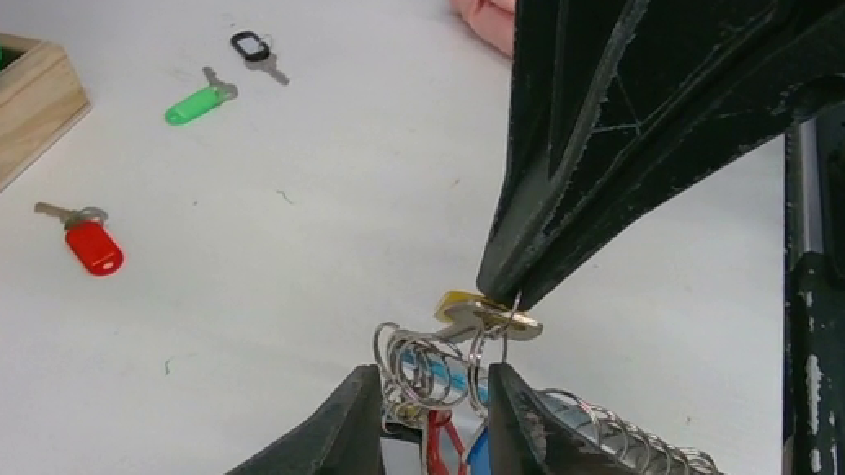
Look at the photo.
[request] To slide the red-tagged key at (97, 250) toward the centre of the photo, which side of it should you push on, left or right?
[reply] left
[request] Which side, right or left, should the arm veer to avoid clipping the red-tagged key at (97, 250)?
[reply] right
